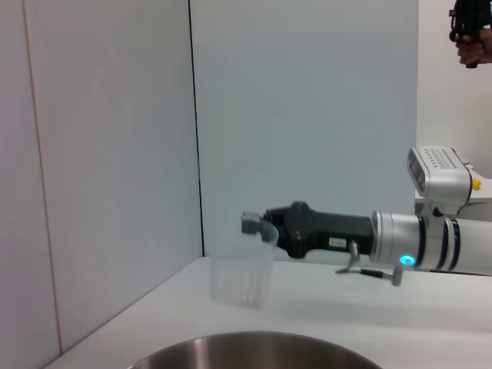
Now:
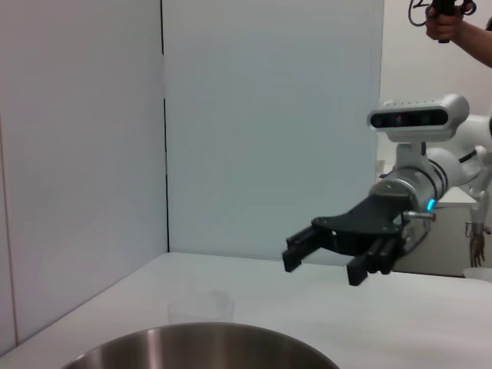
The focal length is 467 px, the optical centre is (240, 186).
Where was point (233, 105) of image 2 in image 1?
[264, 107]
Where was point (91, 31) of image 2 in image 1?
[123, 39]
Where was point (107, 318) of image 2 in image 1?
[148, 325]
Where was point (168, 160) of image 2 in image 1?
[201, 164]
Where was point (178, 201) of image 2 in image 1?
[212, 205]
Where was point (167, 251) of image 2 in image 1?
[203, 255]
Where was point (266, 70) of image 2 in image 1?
[297, 69]
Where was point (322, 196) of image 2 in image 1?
[359, 196]
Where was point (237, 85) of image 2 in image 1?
[268, 86]
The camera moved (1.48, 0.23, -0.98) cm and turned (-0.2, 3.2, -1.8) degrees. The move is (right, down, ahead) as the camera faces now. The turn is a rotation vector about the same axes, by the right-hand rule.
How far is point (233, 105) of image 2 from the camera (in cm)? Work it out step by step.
In image 1: (264, 107)
Lens distortion: small
With the camera's turn undone = (264, 107) rotated by (0.2, -3.2, 1.8) degrees = (240, 106)
Parallax in x = 240 - 233 = 7 px, too small to triangulate
Depth: about 86.9 cm
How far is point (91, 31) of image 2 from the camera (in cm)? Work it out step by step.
In image 1: (123, 39)
Lens distortion: small
With the camera's turn undone = (123, 39) rotated by (0.2, -3.2, 1.8) degrees = (100, 31)
Parallax in x = 100 - 91 = 9 px, too small to triangulate
Depth: about 67.8 cm
